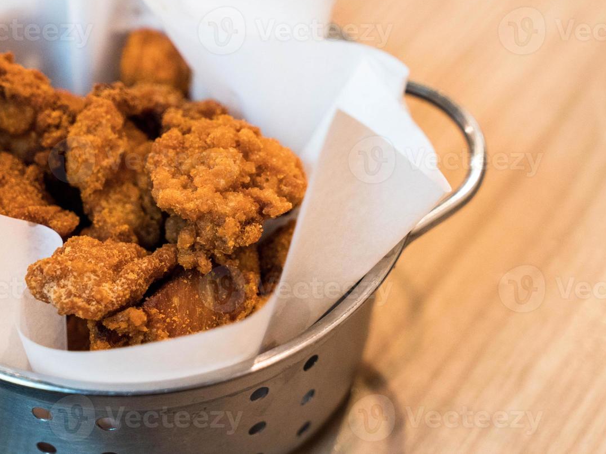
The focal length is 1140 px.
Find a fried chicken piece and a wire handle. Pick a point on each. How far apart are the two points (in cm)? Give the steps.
Fried chicken piece: pixel (186, 305), depth ≈ 30.2 cm
Wire handle: pixel (473, 151), depth ≈ 34.4 cm
Offset across the image ≈ 9.4 cm
Depth offset = 34.4 - 30.2 = 4.2 cm
Total distance = √(offset across the image² + depth offset²) = √(9.4² + 4.2²) = 10.3 cm
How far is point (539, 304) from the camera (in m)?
0.39
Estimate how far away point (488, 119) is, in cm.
45.1
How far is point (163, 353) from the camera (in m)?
0.28
